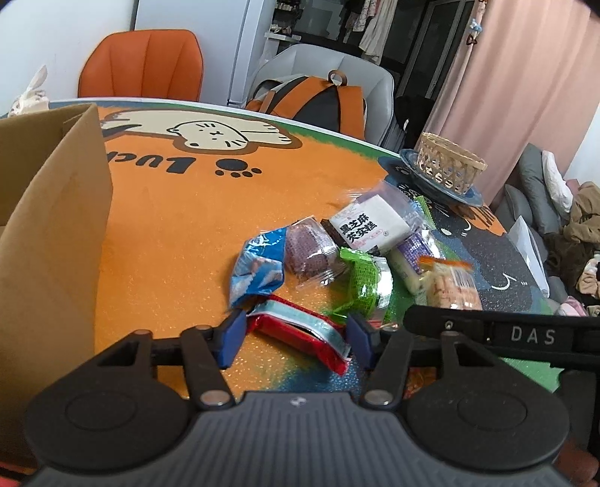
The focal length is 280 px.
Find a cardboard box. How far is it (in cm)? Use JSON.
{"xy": [75, 183], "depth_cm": 10.8}
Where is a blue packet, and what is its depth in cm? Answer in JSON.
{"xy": [257, 274], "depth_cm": 16.4}
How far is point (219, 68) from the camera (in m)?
0.879
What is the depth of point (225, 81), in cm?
92.0
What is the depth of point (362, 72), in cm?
74.9
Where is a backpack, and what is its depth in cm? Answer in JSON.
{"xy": [317, 102], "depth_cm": 70.6}
